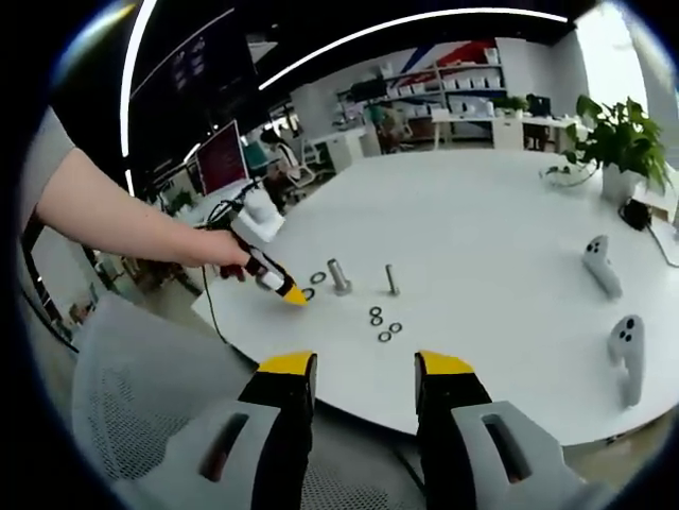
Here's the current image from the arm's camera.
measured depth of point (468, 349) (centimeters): 25
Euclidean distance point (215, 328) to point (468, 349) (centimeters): 49
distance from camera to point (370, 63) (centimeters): 428
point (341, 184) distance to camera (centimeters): 97
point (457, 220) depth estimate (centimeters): 48
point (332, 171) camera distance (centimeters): 416
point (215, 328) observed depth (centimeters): 41
